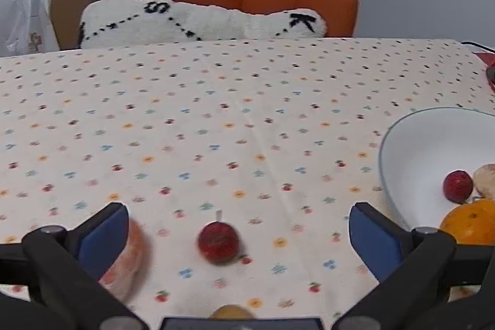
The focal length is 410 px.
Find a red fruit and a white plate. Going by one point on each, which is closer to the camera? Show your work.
Red fruit: pixel (218, 239), depth ≈ 23.1 cm
White plate: pixel (434, 142), depth ≈ 31.7 cm
Comparison: 23.1 < 31.7
Answer: red fruit
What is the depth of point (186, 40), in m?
0.73
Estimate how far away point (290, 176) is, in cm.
30.6
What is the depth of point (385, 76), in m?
0.46
